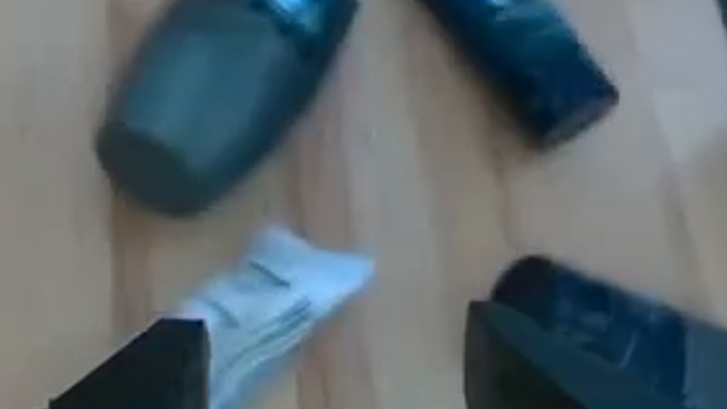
Is the distance from the camera to the surface at (473, 129) greater than the distance to the small white tube seen at (273, 307)? Answer: yes
Tell me: the surface at (666, 243) or the surface at (358, 353), which is nearer the camera? Answer: the surface at (358, 353)
How much more depth does the surface at (676, 132) have than the surface at (8, 207) in inches? No need to be exact. Answer: 4 in
